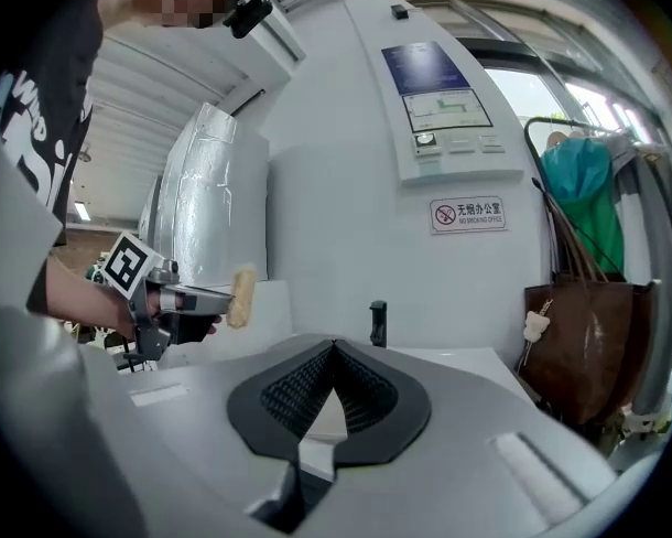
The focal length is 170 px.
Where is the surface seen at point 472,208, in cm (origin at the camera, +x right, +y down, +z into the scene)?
(42.9, -18.5, 41.8)

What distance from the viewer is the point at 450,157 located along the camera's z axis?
0.40 m

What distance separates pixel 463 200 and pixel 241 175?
31.36 inches

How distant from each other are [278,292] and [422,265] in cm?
53.0

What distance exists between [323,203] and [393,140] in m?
0.35

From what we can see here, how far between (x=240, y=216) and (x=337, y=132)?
1.765 feet

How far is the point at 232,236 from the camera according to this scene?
52.5cm

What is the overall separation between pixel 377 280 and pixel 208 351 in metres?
0.56

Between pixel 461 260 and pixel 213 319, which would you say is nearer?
pixel 213 319

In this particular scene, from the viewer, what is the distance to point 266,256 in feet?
2.19

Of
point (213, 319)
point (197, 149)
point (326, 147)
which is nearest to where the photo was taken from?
point (213, 319)

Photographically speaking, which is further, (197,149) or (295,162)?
(295,162)

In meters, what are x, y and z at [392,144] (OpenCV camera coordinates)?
(0.211, -0.459, 0.510)

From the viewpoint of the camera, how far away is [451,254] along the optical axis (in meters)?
0.45

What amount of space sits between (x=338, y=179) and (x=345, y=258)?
1.032 feet

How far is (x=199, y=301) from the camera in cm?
18.0

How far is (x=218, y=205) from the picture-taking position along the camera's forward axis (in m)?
0.47

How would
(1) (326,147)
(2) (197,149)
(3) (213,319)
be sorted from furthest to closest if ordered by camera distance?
(1) (326,147) > (2) (197,149) > (3) (213,319)

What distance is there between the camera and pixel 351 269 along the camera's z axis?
589 mm

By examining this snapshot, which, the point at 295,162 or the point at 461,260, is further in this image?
the point at 295,162

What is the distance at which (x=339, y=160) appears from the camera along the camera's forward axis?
59.6 centimetres

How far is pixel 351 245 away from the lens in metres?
0.59

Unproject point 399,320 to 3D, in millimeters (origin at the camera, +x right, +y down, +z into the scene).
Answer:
(210, 171, 523)
